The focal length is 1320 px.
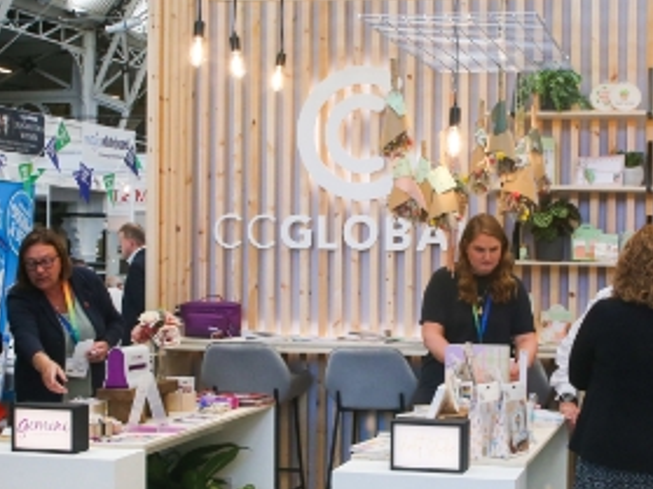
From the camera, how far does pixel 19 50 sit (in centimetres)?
1886

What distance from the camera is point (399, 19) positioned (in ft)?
20.6

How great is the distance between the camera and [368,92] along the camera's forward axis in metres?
7.24

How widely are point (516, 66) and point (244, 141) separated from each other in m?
1.59

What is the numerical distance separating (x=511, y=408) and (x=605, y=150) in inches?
107

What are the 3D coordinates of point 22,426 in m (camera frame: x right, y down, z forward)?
(-1.02, 0.62, 4.54)

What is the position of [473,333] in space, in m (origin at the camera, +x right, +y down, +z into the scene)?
(0.61, 0.37, 5.49)

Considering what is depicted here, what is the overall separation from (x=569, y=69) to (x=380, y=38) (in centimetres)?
107

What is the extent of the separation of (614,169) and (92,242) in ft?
26.9

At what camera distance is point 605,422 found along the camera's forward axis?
4024 mm

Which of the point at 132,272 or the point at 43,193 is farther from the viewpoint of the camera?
the point at 43,193

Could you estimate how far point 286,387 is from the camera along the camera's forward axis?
21.2 ft

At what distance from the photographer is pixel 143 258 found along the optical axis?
7867mm

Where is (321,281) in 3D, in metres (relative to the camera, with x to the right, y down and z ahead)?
(-0.02, 0.21, 7.28)

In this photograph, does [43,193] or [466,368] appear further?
[43,193]

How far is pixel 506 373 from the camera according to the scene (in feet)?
14.9

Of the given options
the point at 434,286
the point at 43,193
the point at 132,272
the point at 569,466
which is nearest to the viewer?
the point at 434,286

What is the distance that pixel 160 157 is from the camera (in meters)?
7.34

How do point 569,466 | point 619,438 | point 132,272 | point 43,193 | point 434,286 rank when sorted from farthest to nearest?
point 43,193 → point 132,272 → point 569,466 → point 434,286 → point 619,438

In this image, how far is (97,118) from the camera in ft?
65.5

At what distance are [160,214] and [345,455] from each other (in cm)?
164

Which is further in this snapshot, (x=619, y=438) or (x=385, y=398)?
(x=385, y=398)

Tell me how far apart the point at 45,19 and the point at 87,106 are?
5.11ft
